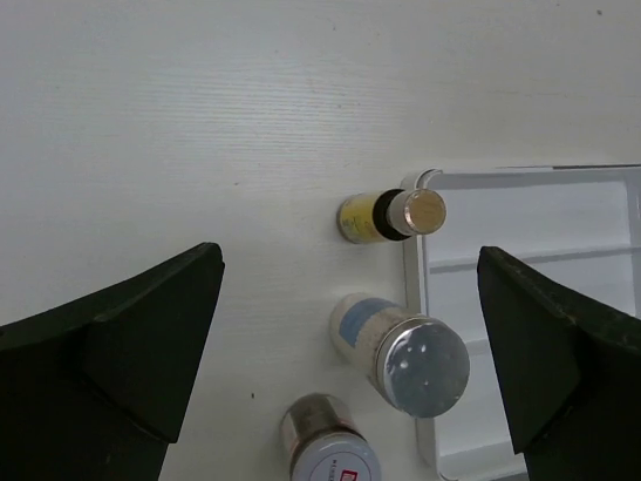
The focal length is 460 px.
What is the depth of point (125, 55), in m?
0.375
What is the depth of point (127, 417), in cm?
9.3
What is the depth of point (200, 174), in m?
0.386
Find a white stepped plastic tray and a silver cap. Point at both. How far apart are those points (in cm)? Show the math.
White stepped plastic tray: pixel (585, 223), depth ≈ 48.4 cm
Silver cap: pixel (423, 357), depth ≈ 27.3 cm
Difference in the image plane ≈ 21.1 cm
Depth difference = 48.4 - 27.3 = 21.1 cm
Total distance = sqrt(difference in the image plane^2 + depth difference^2) = sqrt(21.1^2 + 21.1^2) = 29.8 cm
